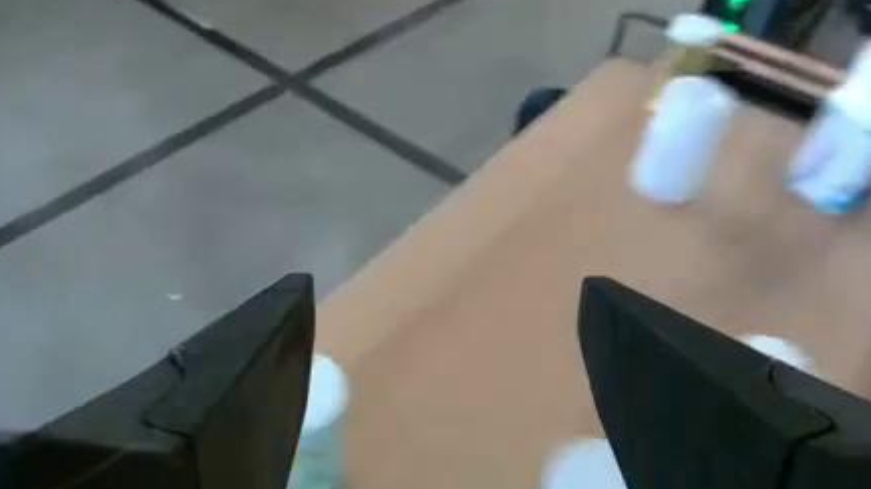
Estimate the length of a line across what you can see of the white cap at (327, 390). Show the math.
True size: about 2.0 cm
Opposite edges: (323, 428), (332, 360)
Size in pixels = sqrt((332 - 323)^2 + (428 - 360)^2) = 69 px
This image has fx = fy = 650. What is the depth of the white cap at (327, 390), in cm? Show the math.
Depth = focal length * true size / size in pixels = 650 * 2.0 / 69 = 18.8 cm
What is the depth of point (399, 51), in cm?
231.9
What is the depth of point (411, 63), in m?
2.26
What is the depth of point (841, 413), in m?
0.06
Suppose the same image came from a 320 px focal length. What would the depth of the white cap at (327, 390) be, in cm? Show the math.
Depth = focal length * true size / size in pixels = 320 * 2.0 / 69 = 9.3 cm
